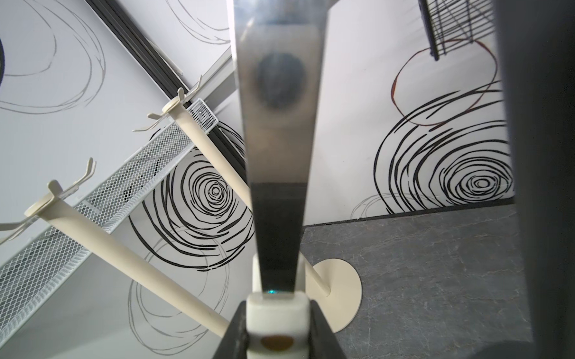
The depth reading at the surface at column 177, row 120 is 253 mm.
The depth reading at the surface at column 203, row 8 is 362 mm.
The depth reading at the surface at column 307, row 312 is 71 mm.
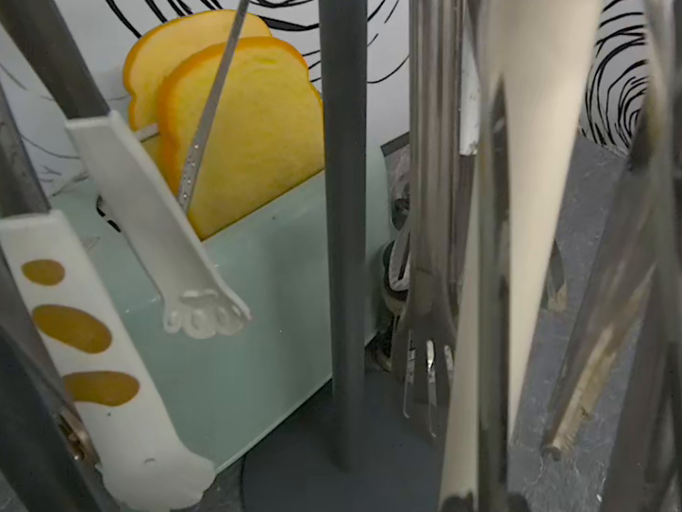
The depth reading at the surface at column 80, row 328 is 170 mm.
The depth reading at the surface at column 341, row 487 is 458 mm.
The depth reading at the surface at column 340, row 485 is 459 mm.
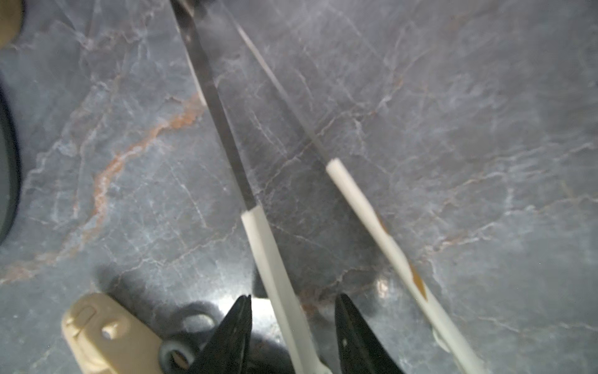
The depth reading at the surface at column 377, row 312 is 95 mm.
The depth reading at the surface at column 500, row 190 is 80 mm.
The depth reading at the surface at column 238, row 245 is 99 mm.
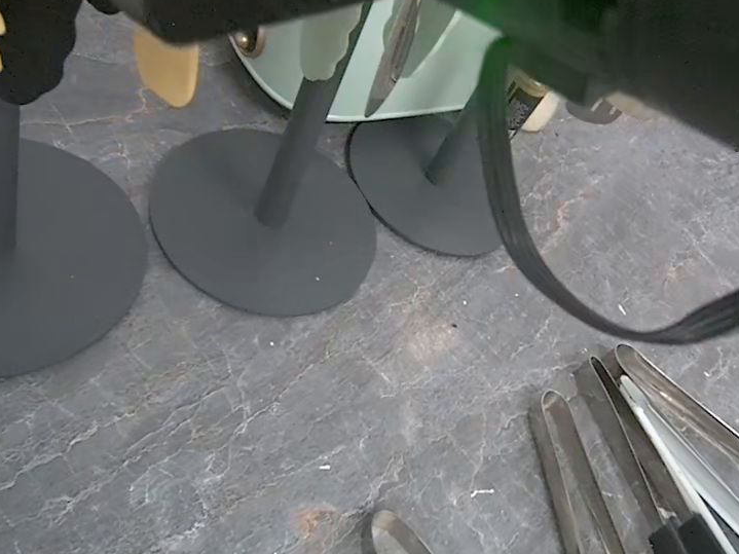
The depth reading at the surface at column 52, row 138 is 432 mm.
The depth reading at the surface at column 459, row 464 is 403 mm.
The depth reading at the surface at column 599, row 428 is 450 mm.
